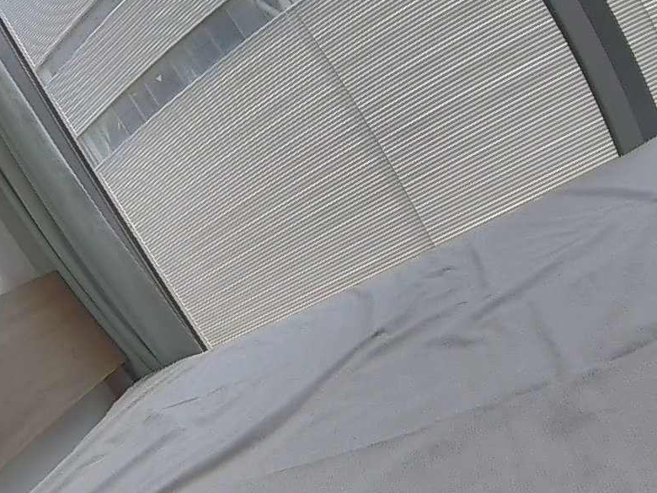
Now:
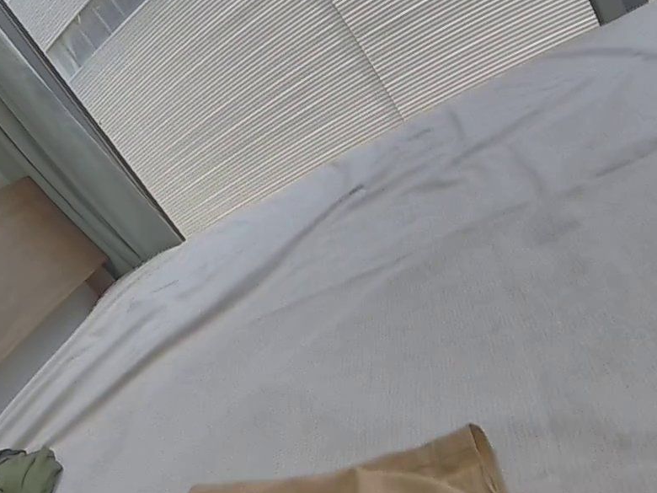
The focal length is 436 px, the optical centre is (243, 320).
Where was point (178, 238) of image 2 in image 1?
[198, 345]
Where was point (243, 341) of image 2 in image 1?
out of view
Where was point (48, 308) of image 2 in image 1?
[65, 406]
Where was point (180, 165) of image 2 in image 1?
[206, 276]
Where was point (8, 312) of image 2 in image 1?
[26, 407]
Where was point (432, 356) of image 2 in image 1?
out of view
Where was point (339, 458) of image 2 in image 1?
out of view
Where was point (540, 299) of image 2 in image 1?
out of view
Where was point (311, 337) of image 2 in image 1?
out of view
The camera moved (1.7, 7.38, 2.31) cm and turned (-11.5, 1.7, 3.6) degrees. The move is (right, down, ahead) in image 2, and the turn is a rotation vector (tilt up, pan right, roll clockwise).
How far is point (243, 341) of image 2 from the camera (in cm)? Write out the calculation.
Match in image 1: out of view, so can't triangulate
Depth by eye: about 48.0 cm
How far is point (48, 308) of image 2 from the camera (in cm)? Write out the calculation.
Match in image 1: (65, 406)
Lens distortion: too large to triangulate
Depth by eye: about 118.7 cm
